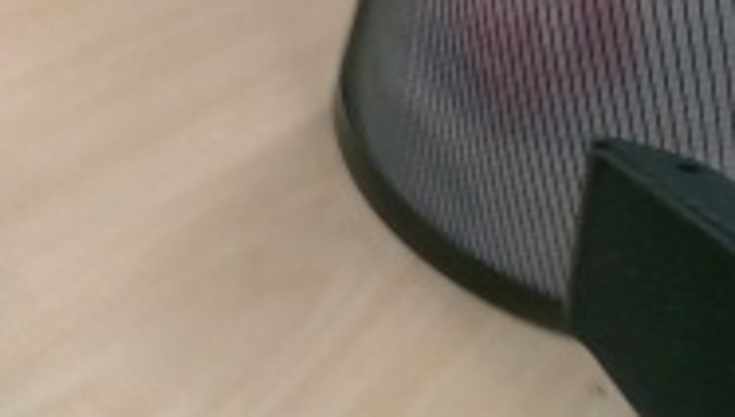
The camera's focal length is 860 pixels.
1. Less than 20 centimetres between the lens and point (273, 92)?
no
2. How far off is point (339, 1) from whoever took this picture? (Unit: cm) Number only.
40.6
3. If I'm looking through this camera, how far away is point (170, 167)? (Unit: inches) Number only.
12.0
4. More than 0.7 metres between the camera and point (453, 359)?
no
